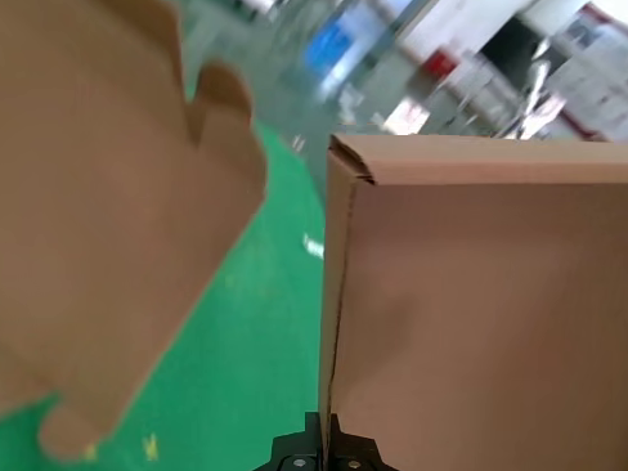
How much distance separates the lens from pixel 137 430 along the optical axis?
16.71 inches

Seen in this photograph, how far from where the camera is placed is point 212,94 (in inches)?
11.64

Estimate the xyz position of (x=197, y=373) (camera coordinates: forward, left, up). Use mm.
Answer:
(509, 119, -141)

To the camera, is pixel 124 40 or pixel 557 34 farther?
pixel 557 34

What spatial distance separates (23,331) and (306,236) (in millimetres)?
531

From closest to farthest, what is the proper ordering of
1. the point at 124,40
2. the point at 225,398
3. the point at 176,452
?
the point at 124,40, the point at 176,452, the point at 225,398

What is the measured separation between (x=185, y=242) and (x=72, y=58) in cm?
13.3

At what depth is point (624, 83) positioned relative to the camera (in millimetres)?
5844

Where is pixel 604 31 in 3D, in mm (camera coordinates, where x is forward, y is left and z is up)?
(5831, -3323, 2335)

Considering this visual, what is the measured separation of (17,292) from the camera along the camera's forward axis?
364 millimetres

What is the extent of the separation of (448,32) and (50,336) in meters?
6.741

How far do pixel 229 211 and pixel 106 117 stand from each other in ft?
0.332

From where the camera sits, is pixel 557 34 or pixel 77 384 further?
pixel 557 34

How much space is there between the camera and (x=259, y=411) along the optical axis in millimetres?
528

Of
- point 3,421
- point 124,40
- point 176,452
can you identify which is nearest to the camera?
point 124,40

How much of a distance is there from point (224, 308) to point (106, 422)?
242 millimetres

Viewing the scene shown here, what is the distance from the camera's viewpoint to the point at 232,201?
298 millimetres

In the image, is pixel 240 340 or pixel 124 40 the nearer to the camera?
pixel 124 40

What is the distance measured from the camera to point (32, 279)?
0.358 metres

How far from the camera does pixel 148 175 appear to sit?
0.316m

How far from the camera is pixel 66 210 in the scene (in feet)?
1.109

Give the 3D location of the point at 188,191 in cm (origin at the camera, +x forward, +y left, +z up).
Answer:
(30.8, 7.7, 2.7)

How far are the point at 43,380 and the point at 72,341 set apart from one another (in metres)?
0.055
